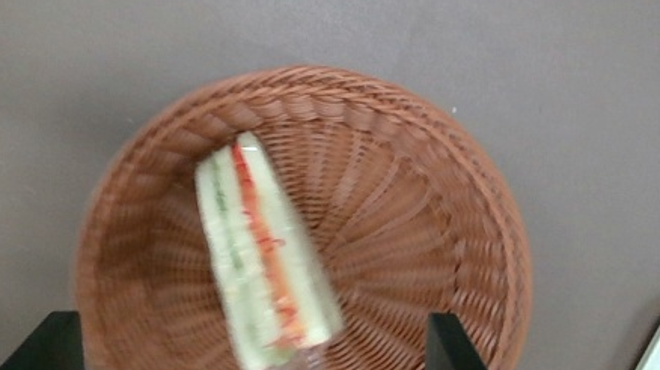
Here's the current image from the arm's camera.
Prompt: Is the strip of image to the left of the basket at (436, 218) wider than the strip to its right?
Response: yes

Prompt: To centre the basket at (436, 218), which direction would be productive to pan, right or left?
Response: right

